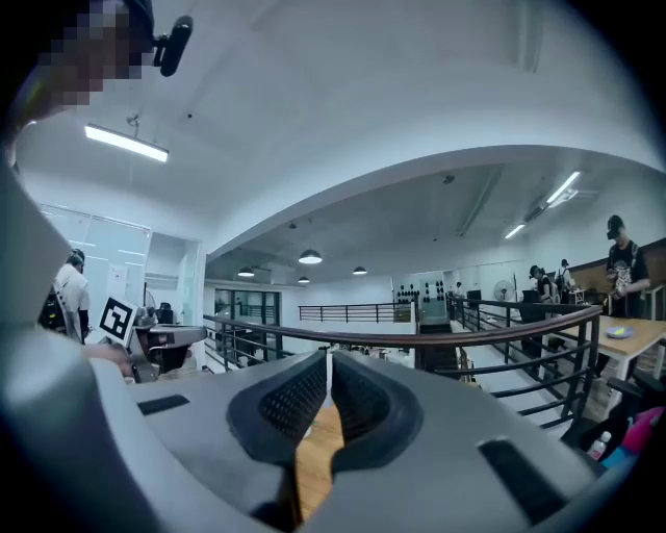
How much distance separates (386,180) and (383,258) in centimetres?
501.4

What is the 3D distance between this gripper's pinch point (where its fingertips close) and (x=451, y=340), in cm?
96.7

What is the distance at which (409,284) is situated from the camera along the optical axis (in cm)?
621.2

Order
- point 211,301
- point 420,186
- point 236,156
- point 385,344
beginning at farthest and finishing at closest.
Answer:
point 211,301
point 420,186
point 236,156
point 385,344

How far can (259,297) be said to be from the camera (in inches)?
244.73

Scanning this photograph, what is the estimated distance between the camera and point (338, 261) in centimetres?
668.7

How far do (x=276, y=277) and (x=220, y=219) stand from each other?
3346 mm

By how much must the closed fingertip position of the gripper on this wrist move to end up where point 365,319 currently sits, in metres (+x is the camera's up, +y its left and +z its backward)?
(-1.882, -1.405, -6.283)

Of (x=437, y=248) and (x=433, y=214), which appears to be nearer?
(x=433, y=214)

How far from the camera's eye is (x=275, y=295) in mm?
6760

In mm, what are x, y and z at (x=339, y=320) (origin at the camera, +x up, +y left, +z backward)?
(-2088, -320, -6803)

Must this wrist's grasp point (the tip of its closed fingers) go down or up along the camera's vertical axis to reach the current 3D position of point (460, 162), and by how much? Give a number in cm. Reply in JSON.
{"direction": "up", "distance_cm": 85.8}

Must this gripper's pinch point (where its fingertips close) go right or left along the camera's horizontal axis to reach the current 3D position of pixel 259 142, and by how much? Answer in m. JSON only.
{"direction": "left", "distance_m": 1.123}

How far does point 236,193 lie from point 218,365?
9.871ft

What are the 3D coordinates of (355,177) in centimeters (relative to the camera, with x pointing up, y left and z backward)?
(74.3, -17.7, -110.1)

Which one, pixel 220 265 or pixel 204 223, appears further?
pixel 220 265

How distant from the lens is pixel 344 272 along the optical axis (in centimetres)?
658.1

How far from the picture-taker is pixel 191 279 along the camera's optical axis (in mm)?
2344

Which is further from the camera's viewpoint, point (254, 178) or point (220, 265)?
point (220, 265)

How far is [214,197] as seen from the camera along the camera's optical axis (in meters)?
2.556

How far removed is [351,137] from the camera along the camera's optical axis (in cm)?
120.0

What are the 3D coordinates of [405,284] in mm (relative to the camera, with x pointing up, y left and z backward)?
(-489, -3078, -6280)

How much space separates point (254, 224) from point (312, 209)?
78.3cm

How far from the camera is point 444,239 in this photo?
4.768 meters

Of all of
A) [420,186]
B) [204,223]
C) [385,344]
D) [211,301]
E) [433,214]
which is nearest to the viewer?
[385,344]

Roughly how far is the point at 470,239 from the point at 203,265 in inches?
296.39

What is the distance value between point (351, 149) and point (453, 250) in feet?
17.639
